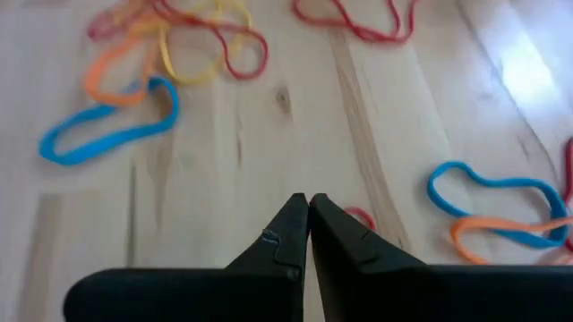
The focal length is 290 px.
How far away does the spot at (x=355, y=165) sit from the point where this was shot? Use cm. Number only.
15.8
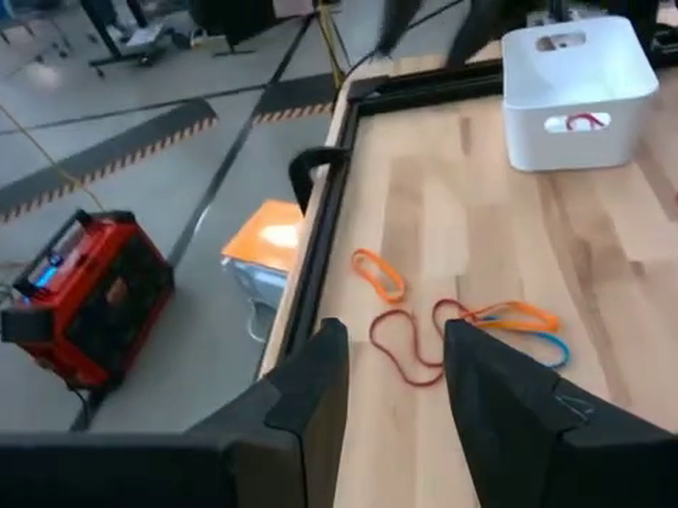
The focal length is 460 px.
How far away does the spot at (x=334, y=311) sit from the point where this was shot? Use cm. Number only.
42.7
